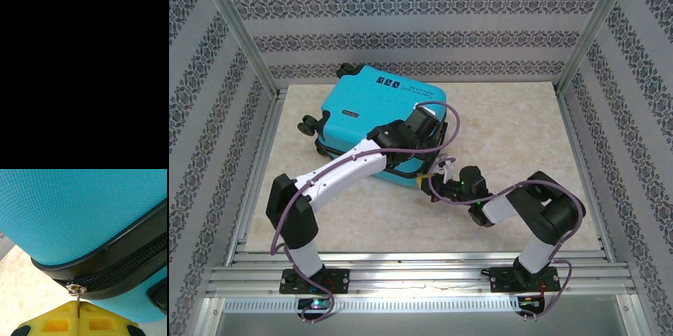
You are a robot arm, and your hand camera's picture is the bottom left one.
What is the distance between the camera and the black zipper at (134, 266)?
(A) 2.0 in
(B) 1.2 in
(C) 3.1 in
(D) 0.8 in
C
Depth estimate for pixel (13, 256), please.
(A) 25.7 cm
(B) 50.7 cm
B
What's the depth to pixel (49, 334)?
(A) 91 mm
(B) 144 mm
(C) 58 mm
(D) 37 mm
C
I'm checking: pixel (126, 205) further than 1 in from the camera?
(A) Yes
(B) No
A
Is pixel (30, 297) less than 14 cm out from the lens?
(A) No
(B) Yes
A
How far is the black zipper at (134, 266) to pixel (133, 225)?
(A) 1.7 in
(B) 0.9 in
B
